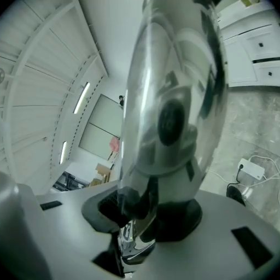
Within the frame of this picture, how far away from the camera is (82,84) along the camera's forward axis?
7.959 ft

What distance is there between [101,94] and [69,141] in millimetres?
3091

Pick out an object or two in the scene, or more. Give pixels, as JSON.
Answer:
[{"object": "chrome wand", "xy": [173, 108]}]

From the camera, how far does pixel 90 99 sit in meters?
3.830

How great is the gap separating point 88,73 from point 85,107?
6.360ft

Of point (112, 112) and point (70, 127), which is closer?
point (70, 127)

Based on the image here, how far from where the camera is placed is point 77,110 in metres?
2.513

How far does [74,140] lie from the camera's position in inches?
166.63

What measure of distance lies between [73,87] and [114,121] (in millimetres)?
2712

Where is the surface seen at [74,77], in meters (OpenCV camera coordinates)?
(-2.069, -1.950, 1.841)

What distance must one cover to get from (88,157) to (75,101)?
11.428ft

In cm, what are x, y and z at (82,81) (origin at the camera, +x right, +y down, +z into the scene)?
(-209.2, -213.8, 229.4)

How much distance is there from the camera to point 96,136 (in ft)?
14.988

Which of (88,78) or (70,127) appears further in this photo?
(70,127)

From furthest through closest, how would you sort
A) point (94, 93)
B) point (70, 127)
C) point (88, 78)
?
point (94, 93)
point (70, 127)
point (88, 78)

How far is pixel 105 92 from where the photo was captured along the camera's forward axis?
153.58 inches

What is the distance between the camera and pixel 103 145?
4813mm

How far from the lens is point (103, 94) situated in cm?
391.0
